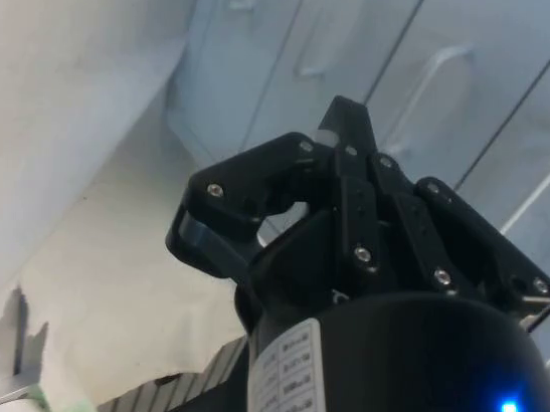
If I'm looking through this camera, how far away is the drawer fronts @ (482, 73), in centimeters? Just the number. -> 31.1
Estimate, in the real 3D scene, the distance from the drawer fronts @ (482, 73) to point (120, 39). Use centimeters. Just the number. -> 26.2
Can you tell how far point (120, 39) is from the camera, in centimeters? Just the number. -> 44.8
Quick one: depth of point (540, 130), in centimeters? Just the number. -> 29.6
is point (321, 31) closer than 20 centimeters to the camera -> No.
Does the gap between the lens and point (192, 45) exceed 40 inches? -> No.
